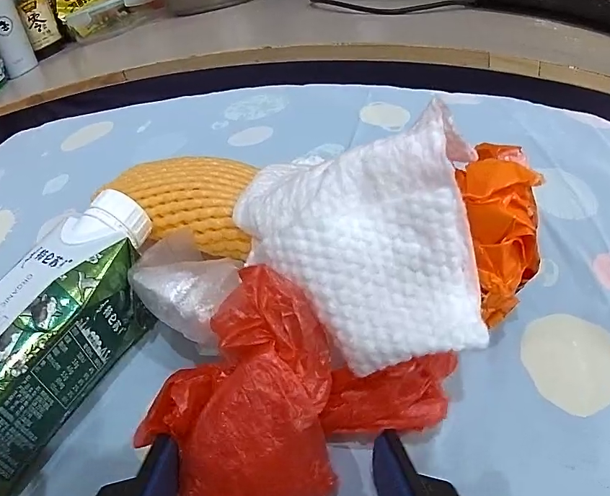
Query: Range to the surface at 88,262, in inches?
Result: 5.7 in
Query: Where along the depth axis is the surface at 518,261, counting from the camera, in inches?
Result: 5.0 in
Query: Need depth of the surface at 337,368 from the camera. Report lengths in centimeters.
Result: 11.8 cm
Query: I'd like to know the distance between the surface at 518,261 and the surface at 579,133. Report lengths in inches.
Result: 8.4 in
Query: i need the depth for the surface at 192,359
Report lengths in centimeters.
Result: 16.3 cm
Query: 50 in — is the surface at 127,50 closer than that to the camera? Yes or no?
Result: yes
